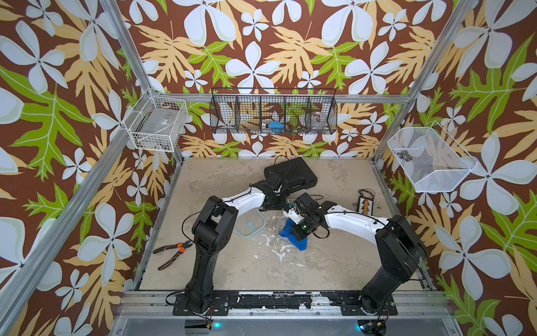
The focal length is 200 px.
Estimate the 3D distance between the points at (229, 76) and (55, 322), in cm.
96.3
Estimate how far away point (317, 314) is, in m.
0.740
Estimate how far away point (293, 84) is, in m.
0.910
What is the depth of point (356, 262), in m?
0.858
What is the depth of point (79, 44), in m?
0.600
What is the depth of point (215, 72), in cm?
87.4
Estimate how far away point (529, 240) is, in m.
0.512
